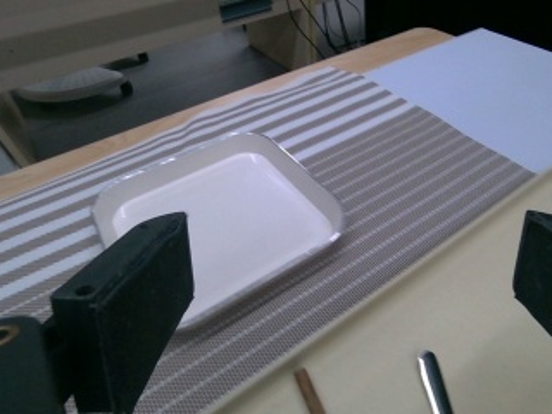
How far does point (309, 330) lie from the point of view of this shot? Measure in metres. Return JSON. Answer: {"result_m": 0.22}
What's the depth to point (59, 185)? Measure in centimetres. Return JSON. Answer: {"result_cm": 34}
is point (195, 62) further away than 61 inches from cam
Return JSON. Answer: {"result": true}
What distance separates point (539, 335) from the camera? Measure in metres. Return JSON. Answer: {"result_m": 0.20}
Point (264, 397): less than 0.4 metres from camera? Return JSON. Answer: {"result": true}
